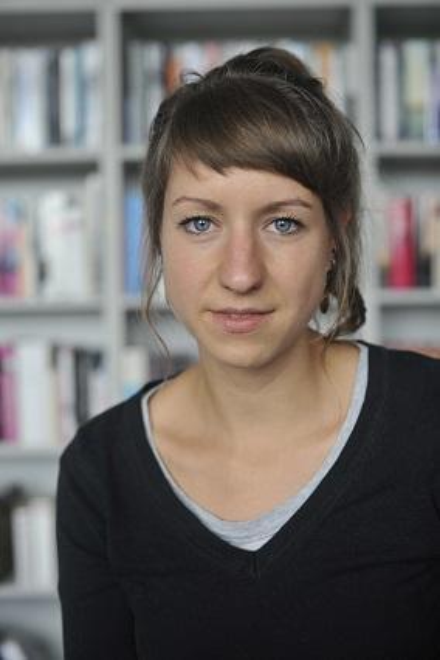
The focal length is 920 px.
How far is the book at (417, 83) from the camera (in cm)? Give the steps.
Edges: (416, 39), (415, 140)
Physical size ≈ 22.5 cm
Size in pixels = √((416 − 415)² + (140 − 39)²) = 101 px
Depth = focal length × physical size ÷ size in pixels = 920 × 22.5 ÷ 101 = 205.0 cm
